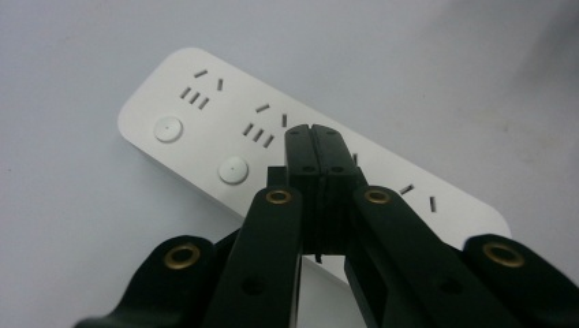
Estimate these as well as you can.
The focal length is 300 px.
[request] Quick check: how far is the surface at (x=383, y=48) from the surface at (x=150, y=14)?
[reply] 17 centimeters
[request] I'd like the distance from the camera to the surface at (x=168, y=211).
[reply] 17 centimeters
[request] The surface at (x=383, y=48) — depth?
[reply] 21 centimeters
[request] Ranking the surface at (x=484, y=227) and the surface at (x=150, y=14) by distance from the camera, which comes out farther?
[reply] the surface at (x=150, y=14)
